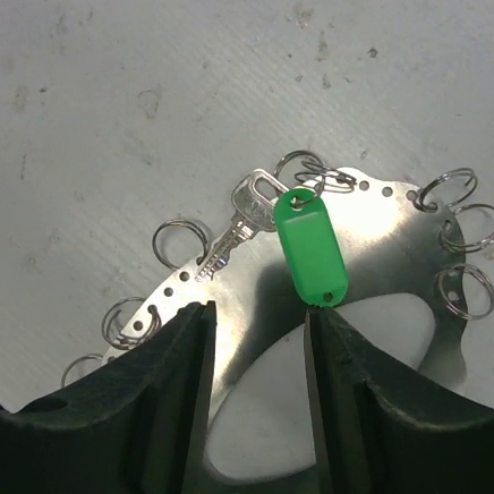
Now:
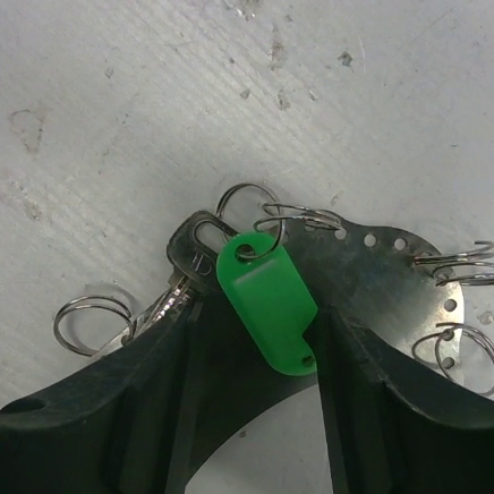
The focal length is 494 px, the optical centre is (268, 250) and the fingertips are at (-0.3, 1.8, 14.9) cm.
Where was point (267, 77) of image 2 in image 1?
[315, 66]
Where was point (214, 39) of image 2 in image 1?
[278, 41]
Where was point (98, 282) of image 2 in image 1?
[186, 212]
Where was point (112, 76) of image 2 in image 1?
[207, 67]
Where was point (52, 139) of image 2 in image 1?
[164, 110]
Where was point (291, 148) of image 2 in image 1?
[331, 117]
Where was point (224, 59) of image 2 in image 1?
[285, 54]
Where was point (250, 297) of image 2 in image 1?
[293, 236]
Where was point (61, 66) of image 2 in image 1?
[174, 61]
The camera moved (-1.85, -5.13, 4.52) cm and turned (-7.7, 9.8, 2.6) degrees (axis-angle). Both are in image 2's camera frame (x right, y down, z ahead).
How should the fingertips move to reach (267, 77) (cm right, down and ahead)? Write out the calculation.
In image 1: (315, 66)
Lens distortion: small
With the camera's turn undone = (315, 66) rotated by (7.7, -9.8, -2.6) degrees = (220, -14)
Disparity in y = -14 - 77 = -91 px
Pixels from centre = -14 - 250 = -264 px
Depth = (focal length · move down - pixels from centre · move ahead) / disparity = (494 · (-5.13) - (-264) · 4.52) / (-91) = (-2534.22 - (-1193.28)) / (-91) = -1340.94 / (-91) = 14.7 cm
Right of the camera = (x - centre x) · depth / focal length = (267 - 268) · 14.7 / 494 = 0.0 cm
Down from the camera = (y - centre y) · depth / focal length = (77 - 250) · 14.7 / 494 = -5.1 cm
From the fingertips = (right, down, depth) - fingertips = (0.0, -5.1, 14.7) - (-0.3, 1.8, 14.9) = (0.3, -6.9, -0.2) cm
Between the fingers? no
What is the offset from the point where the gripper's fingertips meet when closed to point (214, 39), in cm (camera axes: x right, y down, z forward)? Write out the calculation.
In image 1: (278, 41)
Lens distortion: small
With the camera's turn undone = (278, 41) rotated by (7.7, -9.8, -2.6) degrees = (179, -44)
Disparity in y = -44 - 39 = -83 px
Pixels from centre = -44 - 250 = -294 px
Depth = (focal length · move down - pixels from centre · move ahead) / disparity = (494 · (-5.13) - (-294) · 4.52) / (-83) = (-2534.22 - (-1328.88)) / (-83) = -1205.34 / (-83) = 14.5 cm
Right of the camera = (x - centre x) · depth / focal length = (214 - 268) · 14.5 / 494 = -1.6 cm
Down from the camera = (y - centre y) · depth / focal length = (39 - 250) · 14.5 / 494 = -6.2 cm
From the fingertips = (right, down, depth) - fingertips = (-1.6, -6.2, 14.5) - (-0.3, 1.8, 14.9) = (-1.3, -8.0, -0.4) cm
Between the fingers? no
